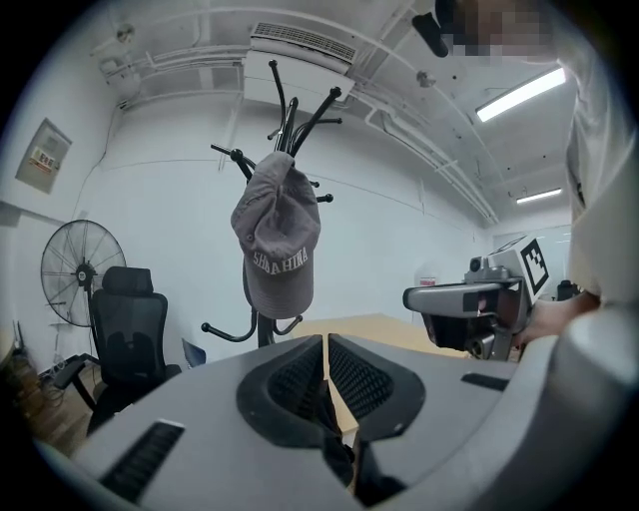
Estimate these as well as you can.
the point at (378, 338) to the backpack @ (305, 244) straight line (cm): not in view
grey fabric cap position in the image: (278, 235)
